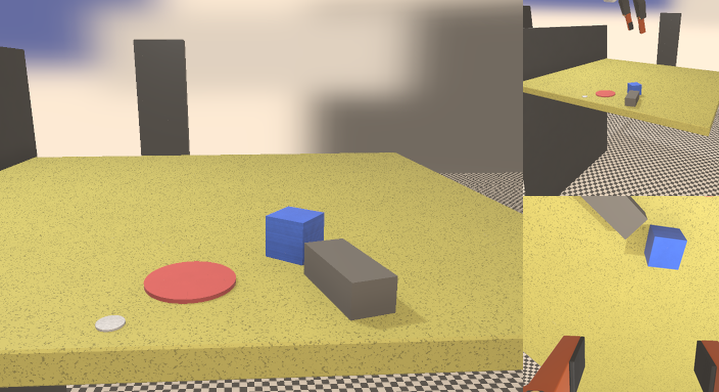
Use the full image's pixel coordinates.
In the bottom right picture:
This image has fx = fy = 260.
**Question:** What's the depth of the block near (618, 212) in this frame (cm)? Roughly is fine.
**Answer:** 33

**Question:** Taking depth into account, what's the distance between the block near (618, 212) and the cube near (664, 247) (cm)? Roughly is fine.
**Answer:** 8

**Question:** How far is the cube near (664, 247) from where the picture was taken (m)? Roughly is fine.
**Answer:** 0.35

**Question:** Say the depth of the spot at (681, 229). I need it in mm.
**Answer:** 381

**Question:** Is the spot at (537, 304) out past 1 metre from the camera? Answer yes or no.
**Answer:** No

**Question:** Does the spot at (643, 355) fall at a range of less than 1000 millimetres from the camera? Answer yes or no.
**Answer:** Yes

